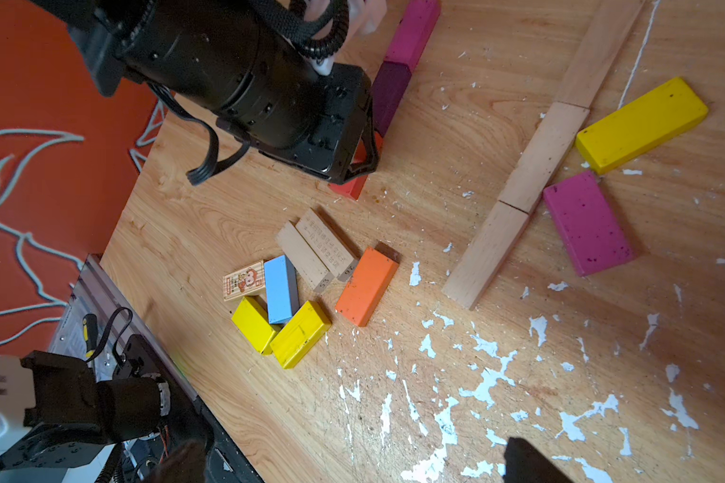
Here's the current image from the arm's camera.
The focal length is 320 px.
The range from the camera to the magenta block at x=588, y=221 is 20.8cm.
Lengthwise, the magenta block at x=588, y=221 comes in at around 6.1cm.
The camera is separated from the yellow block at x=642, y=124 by 20.4cm.
